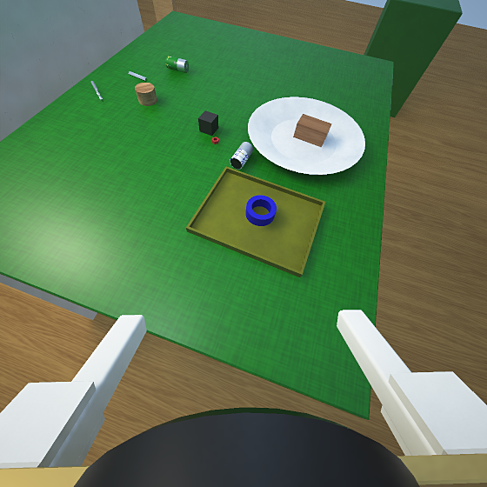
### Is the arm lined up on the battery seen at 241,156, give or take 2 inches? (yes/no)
no

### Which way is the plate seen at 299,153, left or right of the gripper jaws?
right

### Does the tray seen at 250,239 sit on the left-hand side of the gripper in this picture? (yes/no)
no

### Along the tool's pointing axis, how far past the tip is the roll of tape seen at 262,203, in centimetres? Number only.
29.3

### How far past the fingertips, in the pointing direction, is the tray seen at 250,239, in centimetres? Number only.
24.8

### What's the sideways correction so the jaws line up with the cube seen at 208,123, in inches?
2.4 to the left

